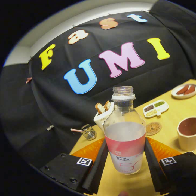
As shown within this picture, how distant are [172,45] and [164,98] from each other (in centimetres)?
75.2

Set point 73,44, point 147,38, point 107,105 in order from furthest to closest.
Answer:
point 73,44 → point 147,38 → point 107,105

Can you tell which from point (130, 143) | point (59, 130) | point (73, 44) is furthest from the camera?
point (59, 130)

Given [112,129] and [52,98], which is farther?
[52,98]

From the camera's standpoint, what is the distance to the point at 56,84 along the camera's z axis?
34.12 inches

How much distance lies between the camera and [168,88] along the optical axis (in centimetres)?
65.5

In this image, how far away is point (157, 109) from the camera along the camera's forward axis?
0.44 m

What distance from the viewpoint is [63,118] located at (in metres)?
0.91

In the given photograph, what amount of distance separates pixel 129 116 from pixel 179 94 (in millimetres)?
584

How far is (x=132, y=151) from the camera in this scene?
9.0 centimetres

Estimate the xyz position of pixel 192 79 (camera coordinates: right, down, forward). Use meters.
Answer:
(1.036, -0.282, 0.566)

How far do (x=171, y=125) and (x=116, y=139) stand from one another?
0.35 m

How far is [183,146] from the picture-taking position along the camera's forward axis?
0.12 meters

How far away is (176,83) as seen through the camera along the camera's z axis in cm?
62.8

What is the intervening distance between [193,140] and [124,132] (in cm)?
19.9

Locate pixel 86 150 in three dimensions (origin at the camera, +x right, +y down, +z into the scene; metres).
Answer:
(-0.021, 0.075, 0.096)

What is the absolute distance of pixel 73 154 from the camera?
85 mm

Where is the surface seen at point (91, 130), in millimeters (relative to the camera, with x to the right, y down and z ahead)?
(-57, 254, 581)

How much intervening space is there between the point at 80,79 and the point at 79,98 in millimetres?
196

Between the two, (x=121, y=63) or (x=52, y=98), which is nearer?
(x=121, y=63)

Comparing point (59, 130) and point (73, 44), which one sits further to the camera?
point (59, 130)

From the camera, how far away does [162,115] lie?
376mm

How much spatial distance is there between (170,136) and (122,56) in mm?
775
